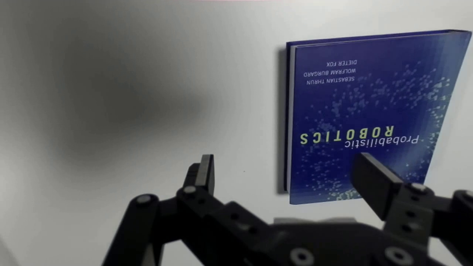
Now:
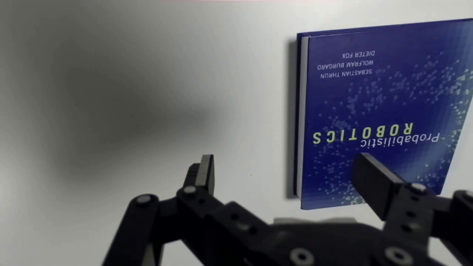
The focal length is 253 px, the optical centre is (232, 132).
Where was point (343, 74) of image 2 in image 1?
[327, 80]
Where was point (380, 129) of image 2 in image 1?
[363, 131]
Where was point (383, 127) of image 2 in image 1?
[365, 129]
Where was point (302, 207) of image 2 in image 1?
[291, 202]
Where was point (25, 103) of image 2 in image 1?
[36, 103]
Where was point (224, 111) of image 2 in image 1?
[219, 113]
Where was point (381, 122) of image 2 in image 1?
[364, 125]
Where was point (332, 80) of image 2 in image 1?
[317, 86]
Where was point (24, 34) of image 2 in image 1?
[36, 41]
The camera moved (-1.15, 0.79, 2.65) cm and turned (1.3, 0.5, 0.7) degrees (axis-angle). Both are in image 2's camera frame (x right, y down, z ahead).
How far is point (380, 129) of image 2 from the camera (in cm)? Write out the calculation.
Same point in image 1: (363, 131)
Lens distortion: small
Corrected for the turn = (363, 131) rotated by (-1.3, -0.5, -0.7) degrees = (360, 135)
Disparity in x = 360 - 380 = -20 px
Pixels from centre = 360 - 232 = 128 px
Depth = (focal length × move right - pixels from centre × move ahead) / disparity = (253 × (-1.15) - 128 × 2.65) / (-20) = (-290.95 - 339.2) / (-20) = -630.15 / (-20) = 31.5 cm
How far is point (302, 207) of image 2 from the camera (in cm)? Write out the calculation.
Same point in image 1: (291, 202)
Lens distortion: small
Corrected for the turn = (291, 202) rotated by (-1.3, -0.5, -0.7) degrees = (290, 207)
Disparity in x = 290 - 302 = -12 px
Pixels from centre = 290 - 232 = 58 px
Depth = (focal length × move right - pixels from centre × move ahead) / disparity = (253 × (-1.15) - 58 × 2.65) / (-12) = (-290.95 - 153.7) / (-12) = -444.65 / (-12) = 37.1 cm
